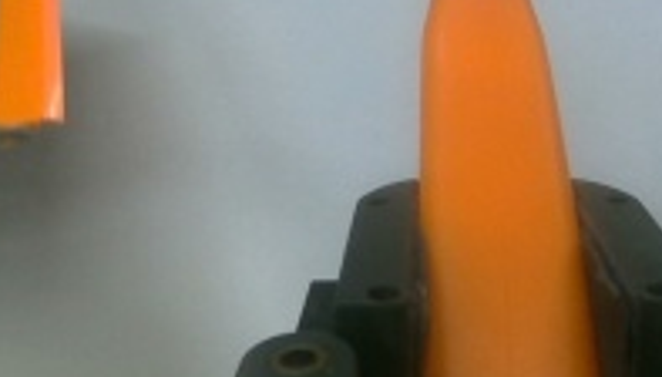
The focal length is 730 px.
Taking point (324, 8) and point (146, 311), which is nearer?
point (146, 311)

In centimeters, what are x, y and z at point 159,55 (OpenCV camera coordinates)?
(-7.0, -5.5, 31.5)

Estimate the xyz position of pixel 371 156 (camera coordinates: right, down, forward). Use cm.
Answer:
(1.4, -1.1, 24.7)

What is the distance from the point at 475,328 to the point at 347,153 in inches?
6.56

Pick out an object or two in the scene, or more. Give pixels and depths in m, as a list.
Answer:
- brush (492, 132): 0.118 m

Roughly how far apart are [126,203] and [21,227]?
0.116ft

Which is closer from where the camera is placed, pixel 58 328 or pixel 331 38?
pixel 58 328

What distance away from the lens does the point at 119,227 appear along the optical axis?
24.9 centimetres

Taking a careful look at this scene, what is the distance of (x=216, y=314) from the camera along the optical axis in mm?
216

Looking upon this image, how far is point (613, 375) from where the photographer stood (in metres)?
0.078

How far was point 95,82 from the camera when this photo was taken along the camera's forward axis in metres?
0.310

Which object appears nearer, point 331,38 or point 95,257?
point 95,257

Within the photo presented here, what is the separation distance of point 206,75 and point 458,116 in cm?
19.1

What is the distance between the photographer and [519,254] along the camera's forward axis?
0.093 metres

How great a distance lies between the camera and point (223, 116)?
10.95 inches

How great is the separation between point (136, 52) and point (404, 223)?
24.5 centimetres

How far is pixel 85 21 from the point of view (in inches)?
13.57

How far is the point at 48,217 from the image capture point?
259mm
